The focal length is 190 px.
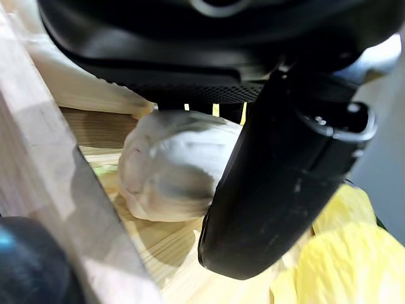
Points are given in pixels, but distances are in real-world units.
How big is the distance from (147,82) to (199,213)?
0.053 meters

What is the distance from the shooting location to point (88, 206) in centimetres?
6.4

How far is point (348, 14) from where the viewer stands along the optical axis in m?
0.037

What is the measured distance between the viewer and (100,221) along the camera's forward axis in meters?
0.065

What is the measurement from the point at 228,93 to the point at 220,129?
2.1cm

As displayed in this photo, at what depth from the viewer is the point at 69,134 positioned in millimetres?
75

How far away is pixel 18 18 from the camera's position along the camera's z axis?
0.293 ft

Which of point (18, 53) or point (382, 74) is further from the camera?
point (18, 53)

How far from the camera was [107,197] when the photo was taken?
69mm

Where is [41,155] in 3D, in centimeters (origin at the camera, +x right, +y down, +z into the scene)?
(-5.9, -0.2, 6.6)

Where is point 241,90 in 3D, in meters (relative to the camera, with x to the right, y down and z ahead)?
(0.010, -0.026, 0.070)

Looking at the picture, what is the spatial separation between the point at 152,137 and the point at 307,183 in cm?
6.2

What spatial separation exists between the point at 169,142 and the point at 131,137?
2.0 cm

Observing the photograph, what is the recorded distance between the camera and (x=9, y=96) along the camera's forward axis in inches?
2.74

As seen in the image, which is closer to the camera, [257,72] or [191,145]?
[257,72]

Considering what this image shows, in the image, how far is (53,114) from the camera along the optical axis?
0.249ft
